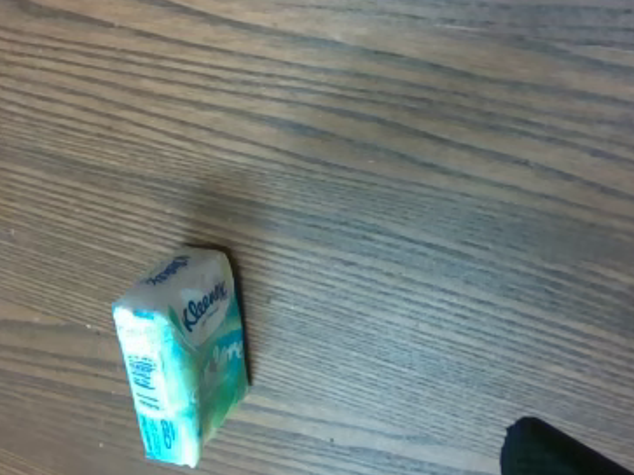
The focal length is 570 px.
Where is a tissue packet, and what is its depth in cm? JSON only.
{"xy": [179, 318], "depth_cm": 20.2}
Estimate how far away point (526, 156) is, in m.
0.182
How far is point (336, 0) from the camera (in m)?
0.182
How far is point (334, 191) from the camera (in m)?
0.210
